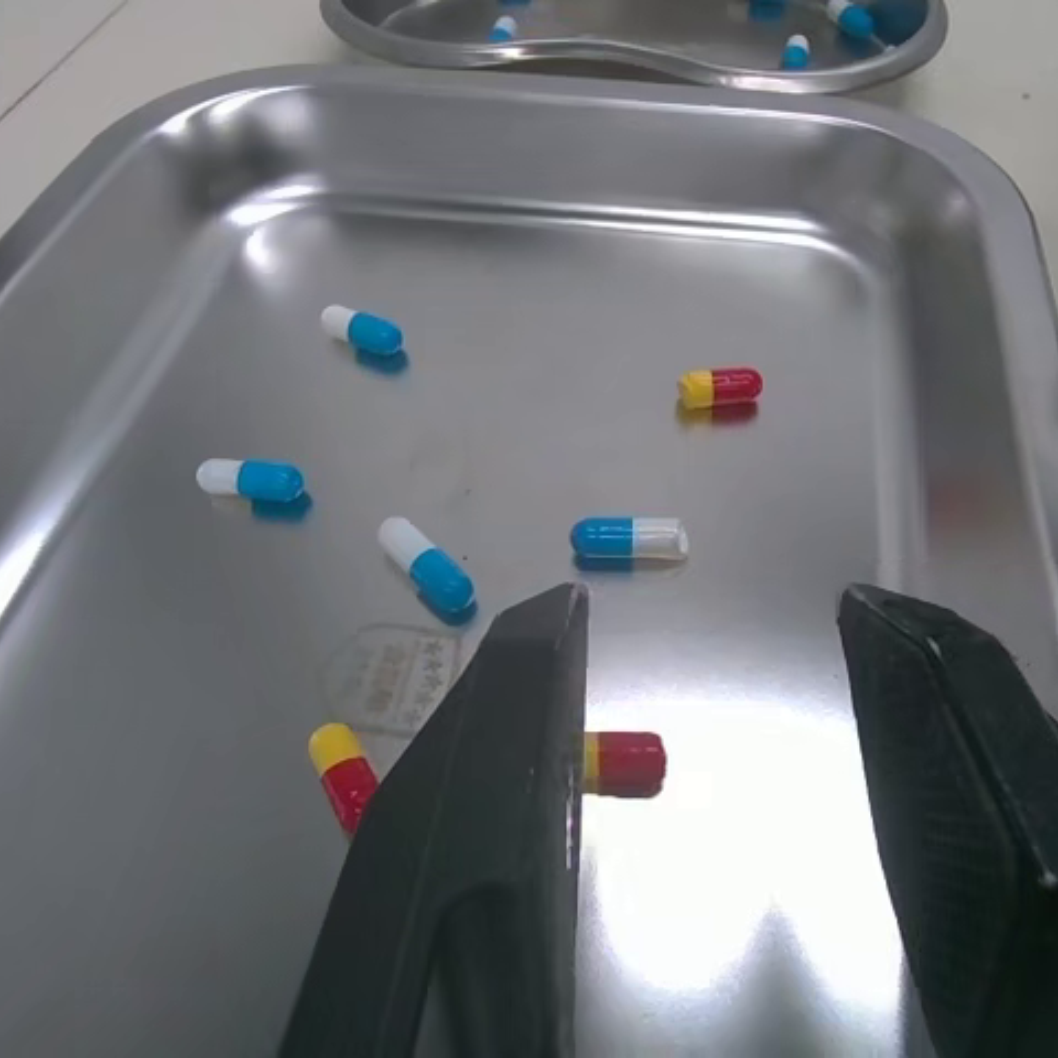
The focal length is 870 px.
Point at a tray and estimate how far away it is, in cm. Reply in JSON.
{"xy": [710, 42], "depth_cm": 26.6}
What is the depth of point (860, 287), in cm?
20.1
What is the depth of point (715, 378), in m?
0.18
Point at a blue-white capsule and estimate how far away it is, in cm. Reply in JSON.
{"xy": [254, 479], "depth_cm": 16.2}
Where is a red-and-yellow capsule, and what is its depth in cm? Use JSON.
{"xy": [710, 386], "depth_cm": 17.7}
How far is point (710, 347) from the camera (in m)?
0.19
